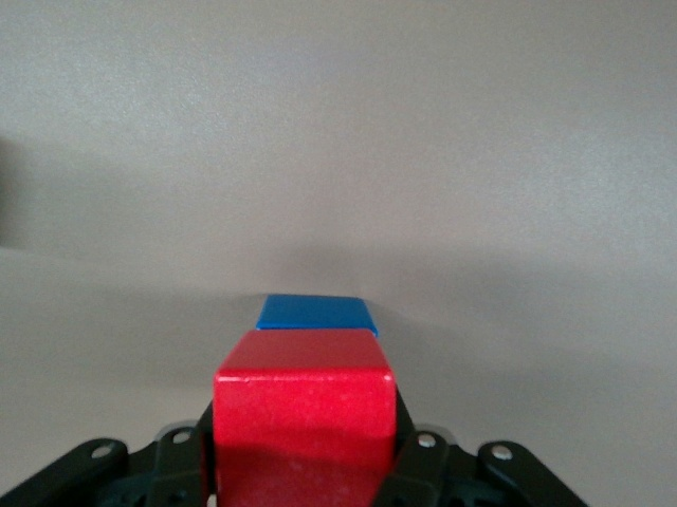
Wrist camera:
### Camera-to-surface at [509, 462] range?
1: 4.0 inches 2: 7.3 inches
1

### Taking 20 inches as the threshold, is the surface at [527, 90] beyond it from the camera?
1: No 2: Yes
1

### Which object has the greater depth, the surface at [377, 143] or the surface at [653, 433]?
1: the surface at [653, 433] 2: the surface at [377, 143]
1

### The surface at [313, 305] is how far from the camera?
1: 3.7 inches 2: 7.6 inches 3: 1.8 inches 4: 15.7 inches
2

